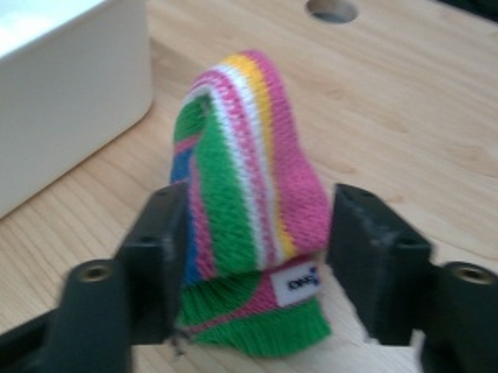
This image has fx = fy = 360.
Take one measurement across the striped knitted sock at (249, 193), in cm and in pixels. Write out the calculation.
True size: about 13.4 cm
Edge pixels: (240, 53), (261, 355)
Size in the image = sqrt((261 - 240)^2 + (355 - 53)^2) = 303 px
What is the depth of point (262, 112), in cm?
14.1
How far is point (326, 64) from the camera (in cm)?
29.5
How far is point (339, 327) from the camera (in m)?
0.179
